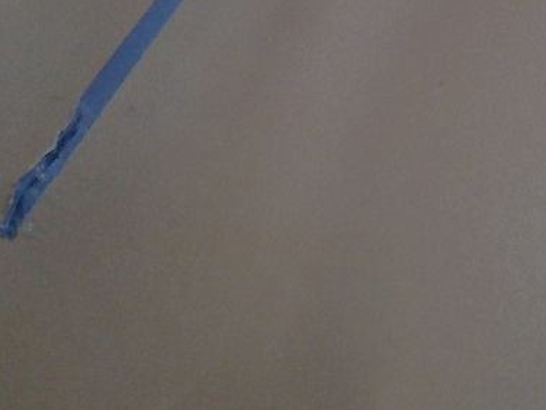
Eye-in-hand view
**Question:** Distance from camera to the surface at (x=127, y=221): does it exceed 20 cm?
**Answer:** Yes

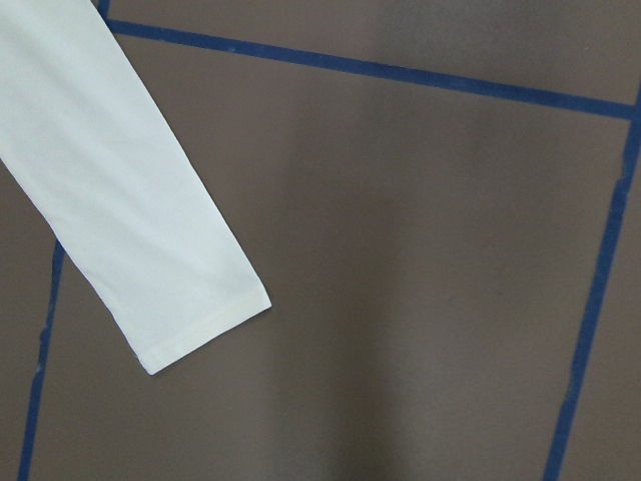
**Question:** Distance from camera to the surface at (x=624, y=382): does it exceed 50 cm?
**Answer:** No

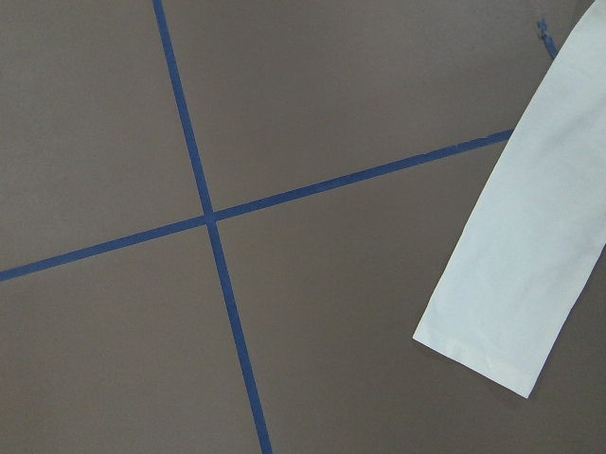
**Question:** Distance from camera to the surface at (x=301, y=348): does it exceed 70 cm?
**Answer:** No

